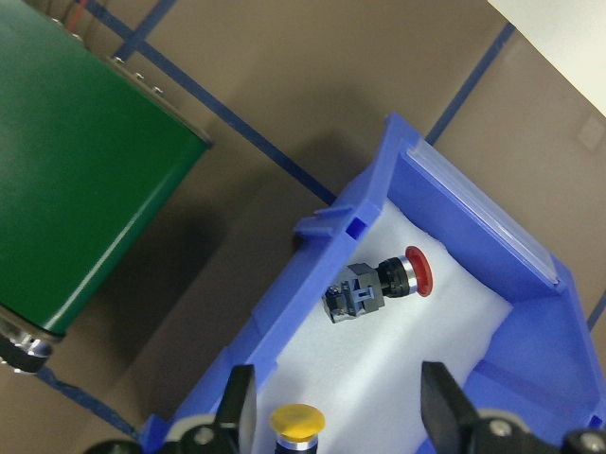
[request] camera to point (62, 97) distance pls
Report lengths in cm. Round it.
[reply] 26
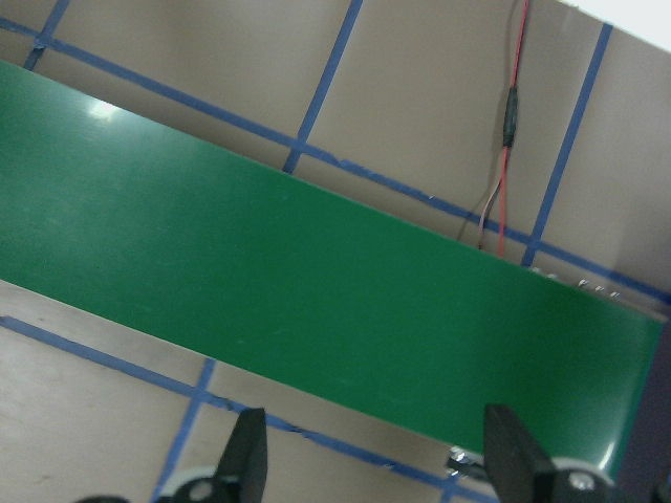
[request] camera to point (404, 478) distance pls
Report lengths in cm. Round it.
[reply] 43
